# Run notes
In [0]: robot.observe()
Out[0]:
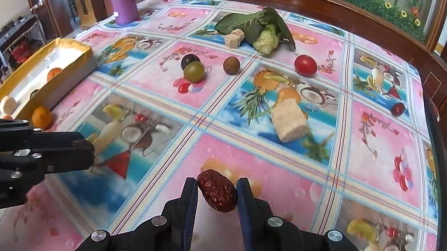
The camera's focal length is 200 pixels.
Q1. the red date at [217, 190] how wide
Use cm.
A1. 2.0cm

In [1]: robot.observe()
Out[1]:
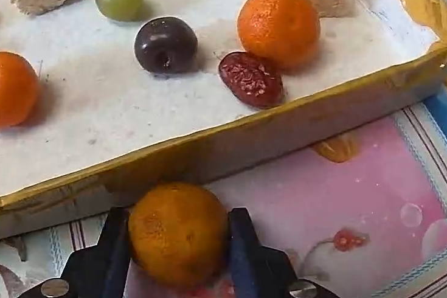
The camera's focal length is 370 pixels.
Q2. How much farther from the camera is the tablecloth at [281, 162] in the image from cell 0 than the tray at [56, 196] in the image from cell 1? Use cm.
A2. 6.5cm

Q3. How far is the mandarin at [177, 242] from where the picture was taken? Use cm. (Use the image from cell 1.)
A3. 10.2cm

